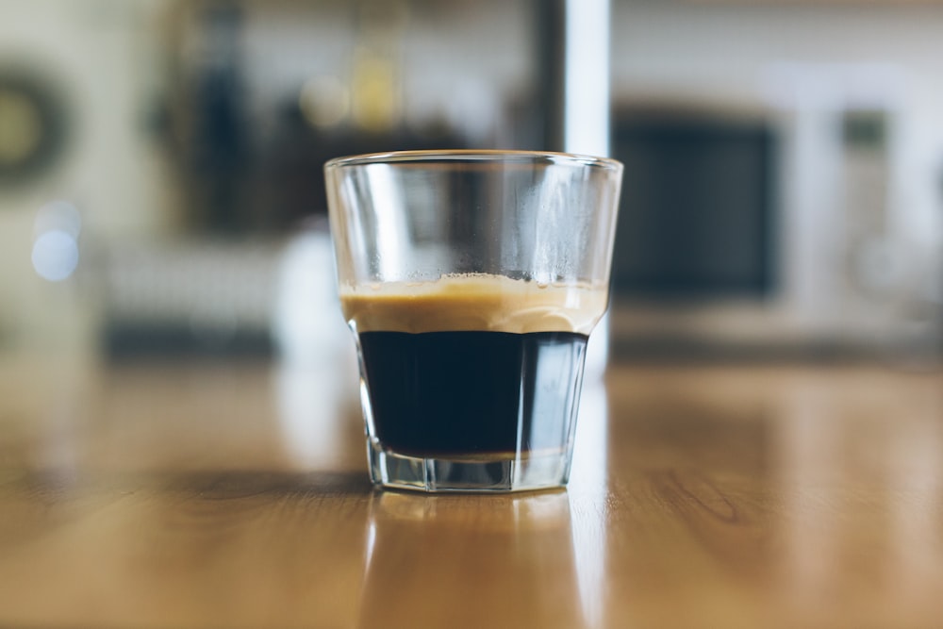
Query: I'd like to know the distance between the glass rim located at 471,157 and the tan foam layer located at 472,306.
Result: Roughly 35 mm in a straight line.
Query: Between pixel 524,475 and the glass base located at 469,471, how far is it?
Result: Looks like 13 mm.
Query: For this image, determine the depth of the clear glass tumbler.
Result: Around 330 mm.
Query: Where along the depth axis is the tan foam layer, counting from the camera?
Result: Somewhere near 330 mm.
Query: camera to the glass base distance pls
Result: The depth is 325 mm.
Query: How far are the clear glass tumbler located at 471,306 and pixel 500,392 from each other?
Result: It comes to 21 mm.
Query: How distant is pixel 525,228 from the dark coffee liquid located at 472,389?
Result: It comes to 40 mm.
